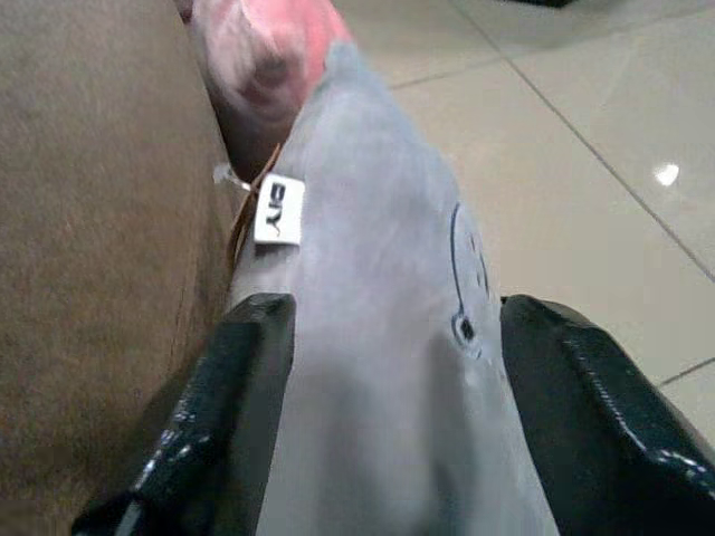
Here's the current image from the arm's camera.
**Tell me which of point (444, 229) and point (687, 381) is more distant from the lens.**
point (687, 381)

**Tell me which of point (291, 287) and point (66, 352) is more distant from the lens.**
point (291, 287)

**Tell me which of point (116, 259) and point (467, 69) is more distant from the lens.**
point (467, 69)

